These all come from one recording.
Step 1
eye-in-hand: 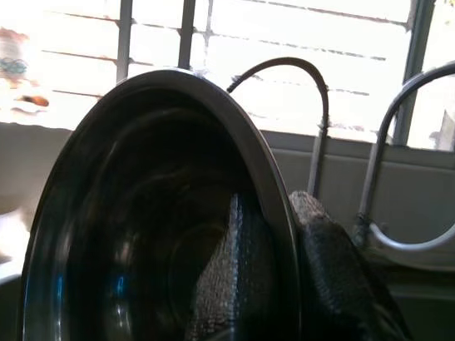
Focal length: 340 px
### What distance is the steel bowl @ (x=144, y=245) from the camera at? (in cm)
Around 16.7 centimetres

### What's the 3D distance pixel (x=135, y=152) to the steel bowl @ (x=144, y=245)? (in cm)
Around 4.6 centimetres

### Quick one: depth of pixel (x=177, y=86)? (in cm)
Around 10.6 centimetres

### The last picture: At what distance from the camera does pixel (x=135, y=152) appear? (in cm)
Around 15.7 centimetres

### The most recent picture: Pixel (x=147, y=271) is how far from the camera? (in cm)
Around 16.5 centimetres

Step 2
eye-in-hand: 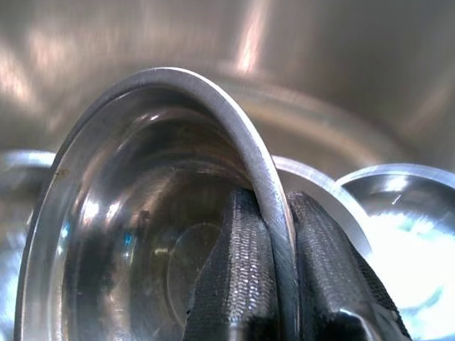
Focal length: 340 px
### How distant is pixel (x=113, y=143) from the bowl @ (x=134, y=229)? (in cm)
Around 4.3 centimetres

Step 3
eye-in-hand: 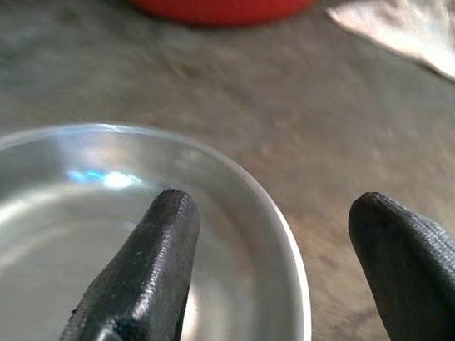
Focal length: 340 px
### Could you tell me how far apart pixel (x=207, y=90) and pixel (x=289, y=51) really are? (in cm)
Around 10.5 centimetres

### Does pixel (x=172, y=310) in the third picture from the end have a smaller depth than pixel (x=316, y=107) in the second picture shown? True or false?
True

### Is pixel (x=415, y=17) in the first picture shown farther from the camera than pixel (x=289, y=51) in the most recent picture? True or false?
True

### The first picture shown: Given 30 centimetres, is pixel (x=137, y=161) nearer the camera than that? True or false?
True

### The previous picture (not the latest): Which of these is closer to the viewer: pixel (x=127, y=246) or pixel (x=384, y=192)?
Pixel (x=127, y=246)

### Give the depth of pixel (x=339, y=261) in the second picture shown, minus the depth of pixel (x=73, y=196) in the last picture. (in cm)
-11.8 centimetres

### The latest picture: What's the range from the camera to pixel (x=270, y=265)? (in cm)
Around 15.6 centimetres

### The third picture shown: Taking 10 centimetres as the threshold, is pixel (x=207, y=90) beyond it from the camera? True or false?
True

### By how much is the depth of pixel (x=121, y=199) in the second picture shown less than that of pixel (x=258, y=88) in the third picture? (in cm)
11.0 centimetres

